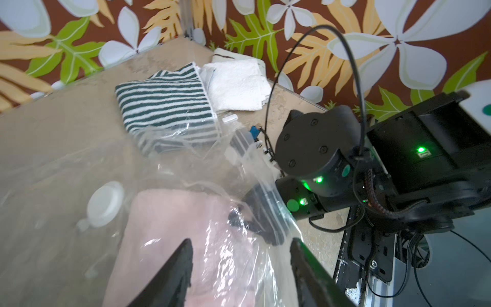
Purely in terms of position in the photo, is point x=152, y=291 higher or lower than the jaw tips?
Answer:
Lower.
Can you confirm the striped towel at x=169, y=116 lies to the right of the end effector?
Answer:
No.
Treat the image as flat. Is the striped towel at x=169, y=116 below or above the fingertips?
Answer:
Above.
